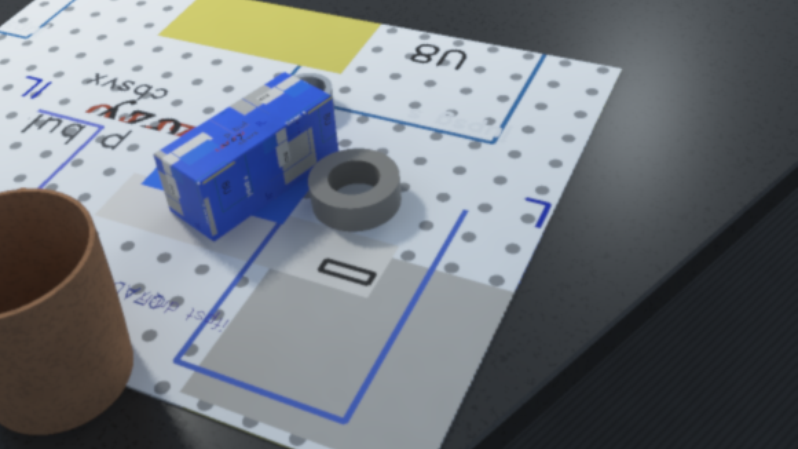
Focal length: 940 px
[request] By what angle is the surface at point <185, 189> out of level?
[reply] Approximately 90 degrees.
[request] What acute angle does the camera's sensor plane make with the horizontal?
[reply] Approximately 47 degrees.
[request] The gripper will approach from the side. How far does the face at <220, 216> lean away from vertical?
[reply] Approximately 0 degrees.
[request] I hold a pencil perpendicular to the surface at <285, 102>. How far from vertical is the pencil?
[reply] Approximately 0 degrees.
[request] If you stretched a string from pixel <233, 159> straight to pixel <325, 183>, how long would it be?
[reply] Approximately 6 cm.
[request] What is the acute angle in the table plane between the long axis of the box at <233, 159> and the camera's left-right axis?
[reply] Approximately 48 degrees.
